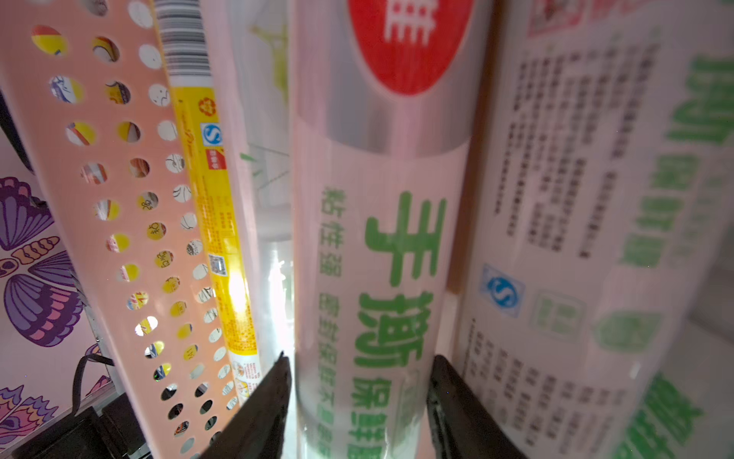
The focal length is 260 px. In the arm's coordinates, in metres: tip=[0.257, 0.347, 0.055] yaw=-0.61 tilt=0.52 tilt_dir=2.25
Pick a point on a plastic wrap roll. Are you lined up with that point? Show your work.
Plastic wrap roll: pixel (605, 201)
Where the gripper would land: (362, 372)
Offset right in the picture: about 0.053 m
Offset up in the picture: about 0.067 m
Picture right, in the arm's axes = (cos(yaw), sin(yaw)) = (cos(-0.61), sin(-0.61)) = (0.820, -0.573)
Picture up, in the arm's axes = (-sin(yaw), cos(yaw)) = (0.573, 0.820)
Move = offset right * picture right + offset up * picture up = 0.053 * (0.820, -0.573) + 0.067 * (0.573, 0.820) = (0.082, 0.025) m
New position = tip + move = (0.257, 0.347) + (0.082, 0.025) = (0.339, 0.372) m
Length of the move = sqrt(0.082^2 + 0.025^2) = 0.086 m
Lined up (within 0.02 m)? 0.086 >= 0.02, so no
